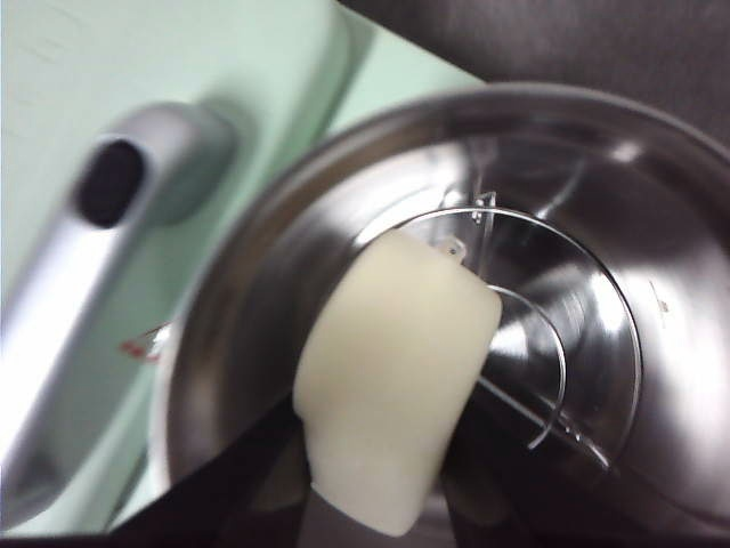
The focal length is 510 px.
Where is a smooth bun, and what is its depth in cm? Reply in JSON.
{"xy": [394, 394], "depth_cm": 9.2}
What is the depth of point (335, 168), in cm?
15.2
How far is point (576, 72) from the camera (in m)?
0.24
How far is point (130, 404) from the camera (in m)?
0.18
